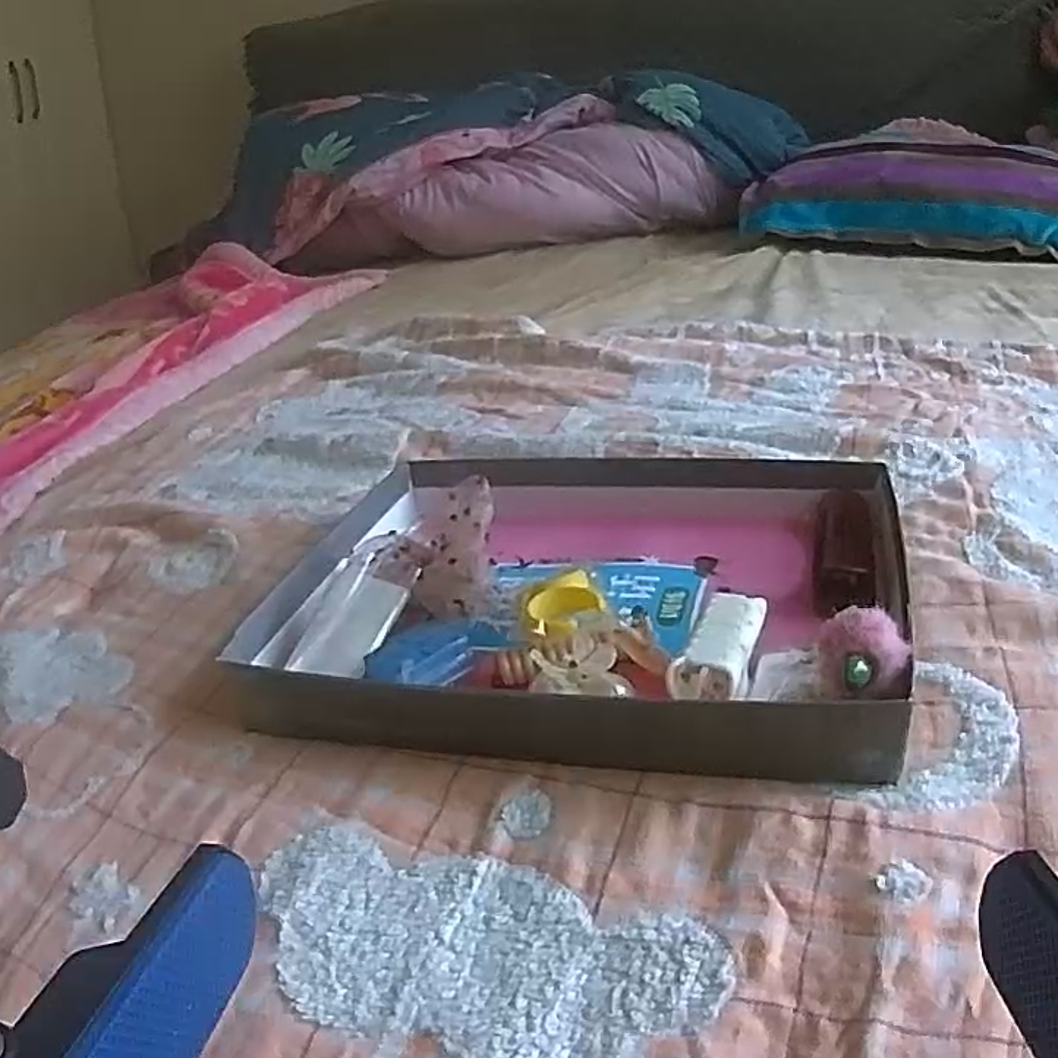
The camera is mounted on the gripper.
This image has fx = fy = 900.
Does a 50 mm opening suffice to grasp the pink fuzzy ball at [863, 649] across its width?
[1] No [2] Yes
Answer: [2]
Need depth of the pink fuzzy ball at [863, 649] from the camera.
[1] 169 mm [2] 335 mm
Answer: [2]
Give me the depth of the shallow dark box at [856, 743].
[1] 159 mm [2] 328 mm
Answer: [2]
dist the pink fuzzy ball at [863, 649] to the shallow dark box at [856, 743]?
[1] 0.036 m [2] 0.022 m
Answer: [1]
